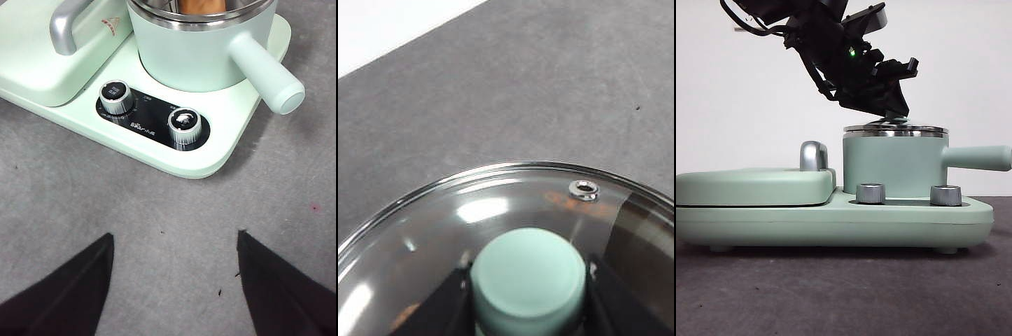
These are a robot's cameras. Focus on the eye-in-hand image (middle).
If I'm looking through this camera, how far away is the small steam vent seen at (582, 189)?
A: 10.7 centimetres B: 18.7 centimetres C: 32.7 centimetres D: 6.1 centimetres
B
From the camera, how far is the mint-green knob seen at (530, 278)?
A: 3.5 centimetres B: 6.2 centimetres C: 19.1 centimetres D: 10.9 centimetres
D
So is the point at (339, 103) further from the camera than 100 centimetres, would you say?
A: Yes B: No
B
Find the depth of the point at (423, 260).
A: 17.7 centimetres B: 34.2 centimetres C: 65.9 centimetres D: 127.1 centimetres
A
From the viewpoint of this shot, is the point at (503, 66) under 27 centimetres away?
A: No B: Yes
A
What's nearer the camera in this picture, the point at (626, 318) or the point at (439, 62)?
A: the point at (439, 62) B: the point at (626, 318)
B
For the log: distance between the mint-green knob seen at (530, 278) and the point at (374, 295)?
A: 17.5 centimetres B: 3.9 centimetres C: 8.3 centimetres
C
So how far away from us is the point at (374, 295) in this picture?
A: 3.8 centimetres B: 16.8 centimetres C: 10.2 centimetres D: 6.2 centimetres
B
